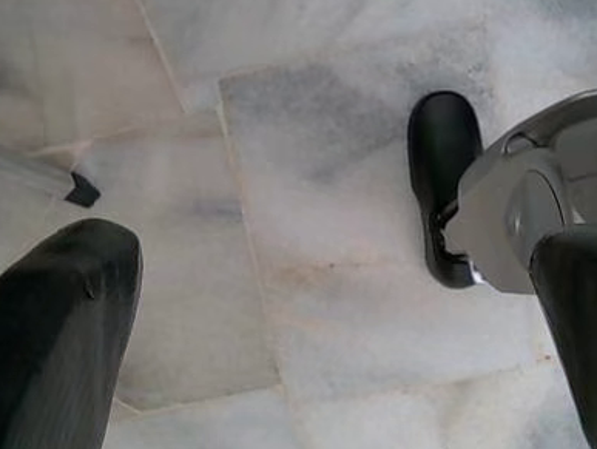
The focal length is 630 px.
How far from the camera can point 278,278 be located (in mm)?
667

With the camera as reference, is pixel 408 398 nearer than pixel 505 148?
No

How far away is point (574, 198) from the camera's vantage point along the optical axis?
0.267 m

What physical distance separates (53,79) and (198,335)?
0.308 metres

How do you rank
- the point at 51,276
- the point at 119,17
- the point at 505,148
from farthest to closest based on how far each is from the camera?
the point at 119,17 → the point at 505,148 → the point at 51,276

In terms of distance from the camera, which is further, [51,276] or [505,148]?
[505,148]

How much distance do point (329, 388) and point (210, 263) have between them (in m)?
0.187

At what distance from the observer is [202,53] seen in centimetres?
62.4

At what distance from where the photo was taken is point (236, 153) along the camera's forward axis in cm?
64.3

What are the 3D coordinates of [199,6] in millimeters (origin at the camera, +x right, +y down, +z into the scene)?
(-97, -214, 615)

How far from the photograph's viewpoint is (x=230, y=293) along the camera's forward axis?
26.52 inches

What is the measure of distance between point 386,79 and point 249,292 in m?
0.261

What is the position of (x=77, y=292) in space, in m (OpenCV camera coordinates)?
(-0.026, 0.008, 0.073)

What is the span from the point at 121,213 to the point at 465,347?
390 mm

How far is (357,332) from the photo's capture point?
673 mm

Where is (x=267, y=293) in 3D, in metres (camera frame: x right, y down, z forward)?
(-0.032, 0.074, 0.671)

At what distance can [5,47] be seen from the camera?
0.637m

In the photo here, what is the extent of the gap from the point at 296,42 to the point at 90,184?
10.20 inches

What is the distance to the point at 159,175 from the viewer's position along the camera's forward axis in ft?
2.142

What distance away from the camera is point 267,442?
704 mm

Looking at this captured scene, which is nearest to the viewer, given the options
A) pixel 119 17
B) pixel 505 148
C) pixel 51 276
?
pixel 51 276

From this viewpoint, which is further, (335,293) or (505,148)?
(335,293)

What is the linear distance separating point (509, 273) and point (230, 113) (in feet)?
1.188
